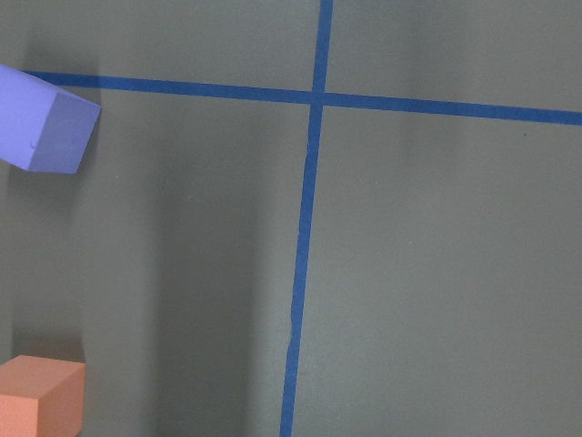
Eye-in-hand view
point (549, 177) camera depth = 13.0 in
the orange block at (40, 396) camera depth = 12.1 in
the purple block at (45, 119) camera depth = 11.4 in
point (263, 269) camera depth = 13.7 in
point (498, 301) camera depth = 13.3 in
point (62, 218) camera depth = 14.0 in
